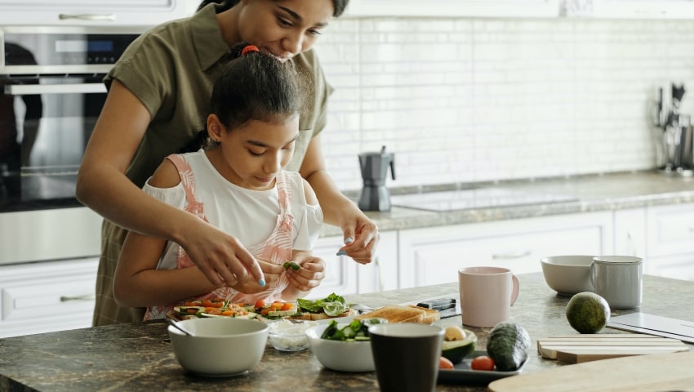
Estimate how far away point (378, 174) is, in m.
3.791
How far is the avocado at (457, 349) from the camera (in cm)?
154.8
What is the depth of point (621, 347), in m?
1.658
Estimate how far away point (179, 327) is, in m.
1.540
